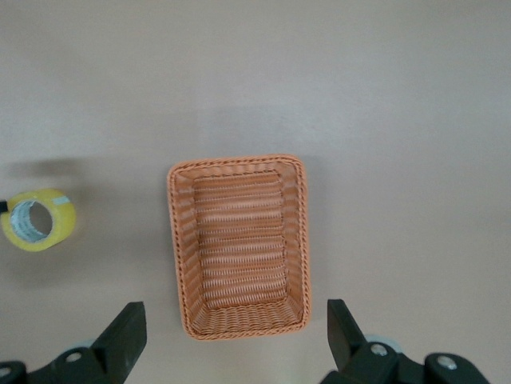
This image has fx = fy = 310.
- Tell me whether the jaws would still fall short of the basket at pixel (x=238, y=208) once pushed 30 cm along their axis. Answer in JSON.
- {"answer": true}
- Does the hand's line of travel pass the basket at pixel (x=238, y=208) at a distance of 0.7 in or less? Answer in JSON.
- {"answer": false}
